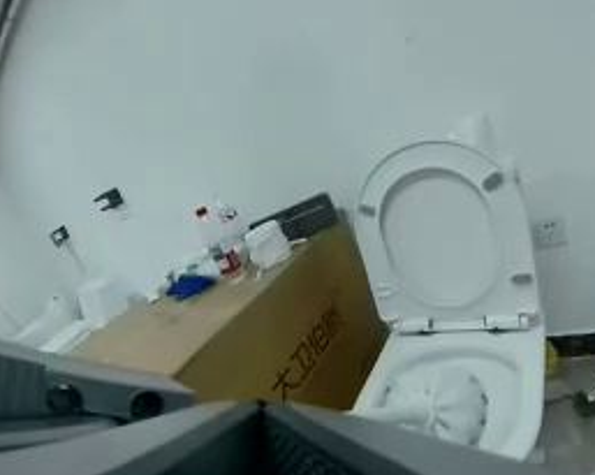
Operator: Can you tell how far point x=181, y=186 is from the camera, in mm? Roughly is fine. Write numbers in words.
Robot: One thousand four hundred ninety-two millimetres
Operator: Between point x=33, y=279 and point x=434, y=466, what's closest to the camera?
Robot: Point x=434, y=466
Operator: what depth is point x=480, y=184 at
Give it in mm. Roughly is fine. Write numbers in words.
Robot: Six hundred nine millimetres
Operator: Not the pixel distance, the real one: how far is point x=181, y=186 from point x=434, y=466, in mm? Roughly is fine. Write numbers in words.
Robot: One thousand five hundred forty-nine millimetres
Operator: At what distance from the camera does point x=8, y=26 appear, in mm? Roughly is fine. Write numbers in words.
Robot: One thousand six hundred fifty-three millimetres
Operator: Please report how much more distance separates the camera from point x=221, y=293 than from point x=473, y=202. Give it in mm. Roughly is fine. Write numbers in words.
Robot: Two hundred thirty-nine millimetres
